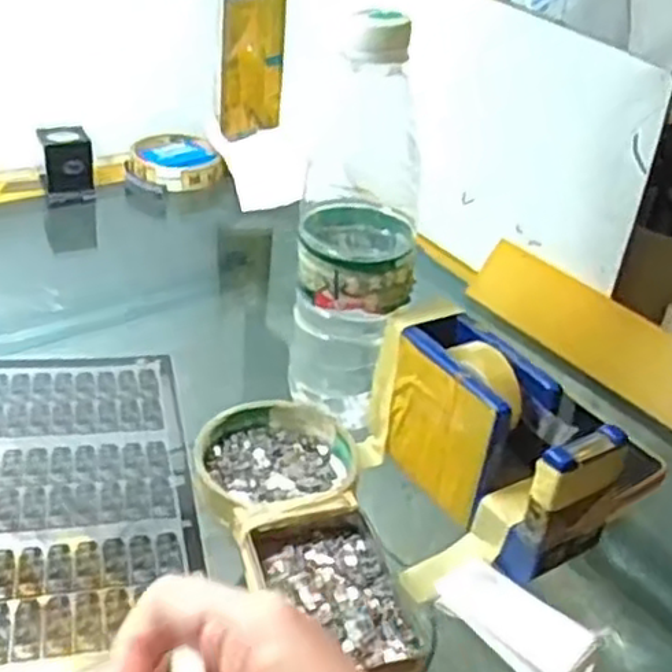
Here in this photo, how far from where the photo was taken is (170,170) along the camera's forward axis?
76.0 cm

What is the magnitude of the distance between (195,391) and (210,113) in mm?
275

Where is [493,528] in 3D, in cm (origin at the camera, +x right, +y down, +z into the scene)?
(7.5, 9.2, 41.7)

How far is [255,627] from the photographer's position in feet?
0.874

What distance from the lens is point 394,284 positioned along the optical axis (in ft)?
1.471

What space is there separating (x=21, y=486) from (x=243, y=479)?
0.359 ft

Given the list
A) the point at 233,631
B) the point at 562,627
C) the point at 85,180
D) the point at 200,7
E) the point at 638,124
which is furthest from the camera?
the point at 200,7

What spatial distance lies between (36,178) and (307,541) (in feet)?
1.542

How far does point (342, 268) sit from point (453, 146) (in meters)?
0.270

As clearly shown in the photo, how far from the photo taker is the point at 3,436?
1.520ft

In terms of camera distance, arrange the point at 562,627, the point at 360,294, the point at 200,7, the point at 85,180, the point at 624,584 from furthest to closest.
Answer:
1. the point at 200,7
2. the point at 85,180
3. the point at 624,584
4. the point at 360,294
5. the point at 562,627

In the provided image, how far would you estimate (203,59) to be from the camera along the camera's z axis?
83.1 cm

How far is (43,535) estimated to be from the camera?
0.404 meters

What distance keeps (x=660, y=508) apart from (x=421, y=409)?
0.956 ft

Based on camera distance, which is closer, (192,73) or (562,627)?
(562,627)

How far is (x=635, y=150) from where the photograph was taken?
1.753 ft

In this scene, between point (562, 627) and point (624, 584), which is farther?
point (624, 584)

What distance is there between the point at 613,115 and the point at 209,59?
17.07 inches

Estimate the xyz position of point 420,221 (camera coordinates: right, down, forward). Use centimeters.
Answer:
(7.0, -9.5, 71.6)

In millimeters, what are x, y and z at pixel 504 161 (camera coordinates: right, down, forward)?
(125, -130, 639)

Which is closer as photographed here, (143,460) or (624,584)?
(143,460)

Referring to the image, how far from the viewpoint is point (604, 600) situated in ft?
2.097

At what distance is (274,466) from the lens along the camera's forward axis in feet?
1.504
